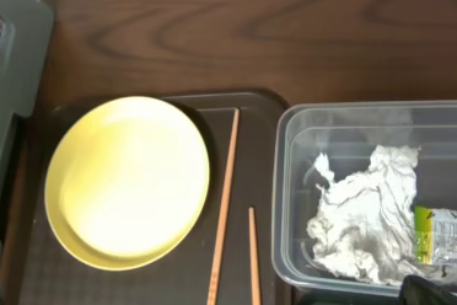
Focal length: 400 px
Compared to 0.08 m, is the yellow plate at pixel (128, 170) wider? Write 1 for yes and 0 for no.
1
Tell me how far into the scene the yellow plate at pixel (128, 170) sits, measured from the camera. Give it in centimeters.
43.4 cm
